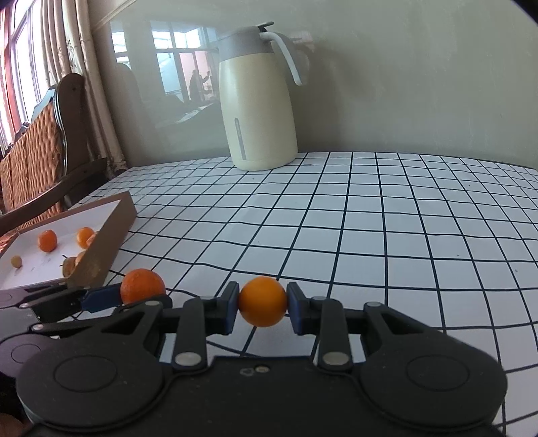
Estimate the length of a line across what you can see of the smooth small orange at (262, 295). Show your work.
True span ≈ 2.7 cm
Edge pixels: (262, 276), (262, 327)
Span in pixels = 327 - 276 = 51 px
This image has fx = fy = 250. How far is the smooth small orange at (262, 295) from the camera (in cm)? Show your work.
Depth = focal length * true span / span in pixels = 250 * 2.7 / 51 = 13.2 cm
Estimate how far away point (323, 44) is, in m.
0.395
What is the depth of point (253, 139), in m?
0.420
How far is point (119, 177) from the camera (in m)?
0.654
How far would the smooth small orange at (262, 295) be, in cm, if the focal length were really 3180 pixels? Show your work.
Depth = focal length * true span / span in pixels = 3180 * 2.7 / 51 = 168.4 cm
